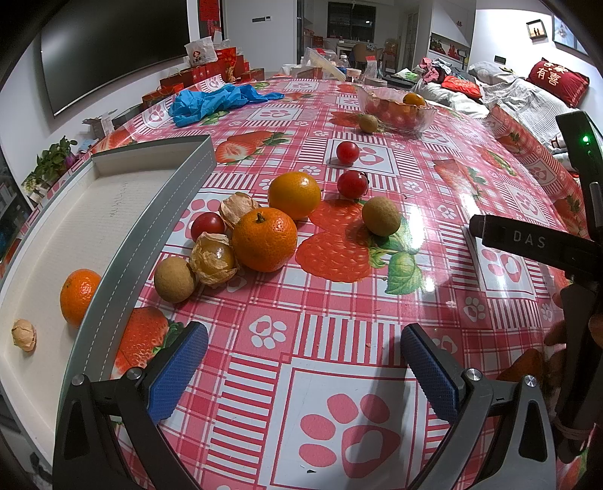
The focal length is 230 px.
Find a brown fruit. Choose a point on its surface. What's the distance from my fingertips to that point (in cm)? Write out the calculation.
Where the fingertips would meet: pixel (303, 318), depth ≈ 13.1 cm
Brown fruit: pixel (381, 216), depth ≈ 14.0 cm
Ahead = object depth − fingertip depth = 14.0 − 13.1 = 0.9 cm
Right of the fingertips ≈ 5.0 cm
Down from the fingertips ≈ -6.1 cm
Total distance = √(ahead² + right² + down²) = √(0.9² + 5.0² + (-6.1)²) = 7.9 cm
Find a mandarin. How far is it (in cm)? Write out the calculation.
Location: (264, 237)
Opposite edges: (249, 267), (281, 210)
Apparent size = √((281 − 249)² + (267 − 210)²) = 65 px
Physical size ≈ 3.5 cm
Depth = focal length × physical size / apparent size = 230 × 3.5 / 65 = 12.4 cm
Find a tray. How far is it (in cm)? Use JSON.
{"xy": [109, 222], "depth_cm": 16.0}
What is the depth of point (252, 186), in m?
0.19
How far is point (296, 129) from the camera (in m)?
0.27
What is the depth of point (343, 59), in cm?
109.4
